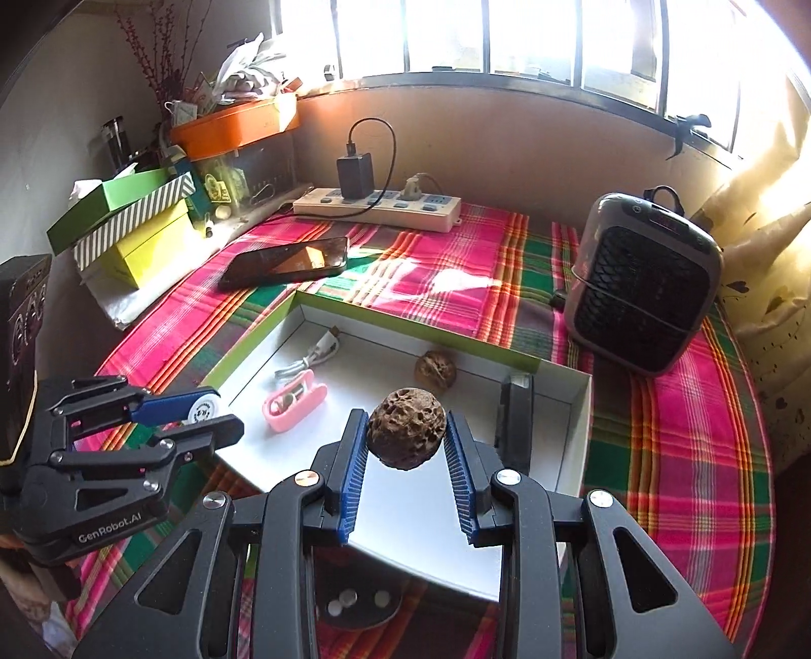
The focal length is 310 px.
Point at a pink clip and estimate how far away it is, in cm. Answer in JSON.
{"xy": [291, 403], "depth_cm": 20.0}
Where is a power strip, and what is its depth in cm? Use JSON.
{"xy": [432, 211], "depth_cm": 37.5}
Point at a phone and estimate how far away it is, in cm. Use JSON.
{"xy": [314, 259], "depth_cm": 33.4}
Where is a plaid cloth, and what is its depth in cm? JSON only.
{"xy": [660, 447], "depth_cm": 16.6}
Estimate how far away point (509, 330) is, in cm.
25.8
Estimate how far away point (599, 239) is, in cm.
17.8
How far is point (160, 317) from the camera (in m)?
0.304
